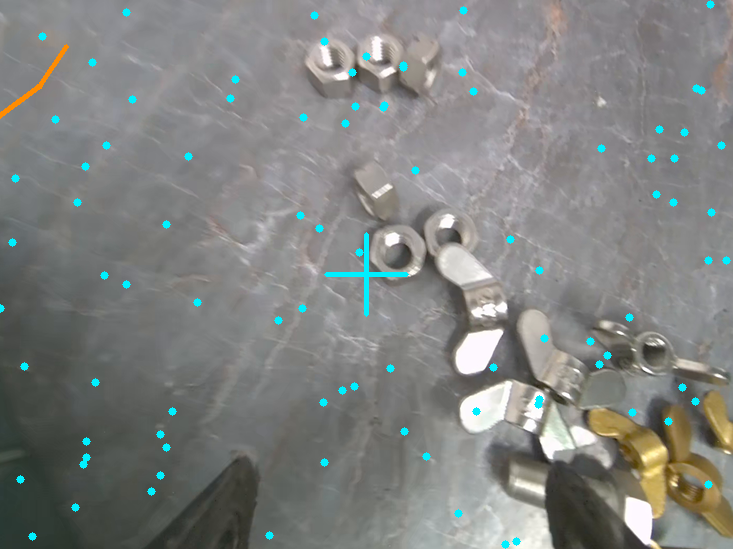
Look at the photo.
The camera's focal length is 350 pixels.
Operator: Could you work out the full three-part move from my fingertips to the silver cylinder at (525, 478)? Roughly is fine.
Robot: right: 5 centimeters / down: 4 centimeters / forward: 3 centimeters
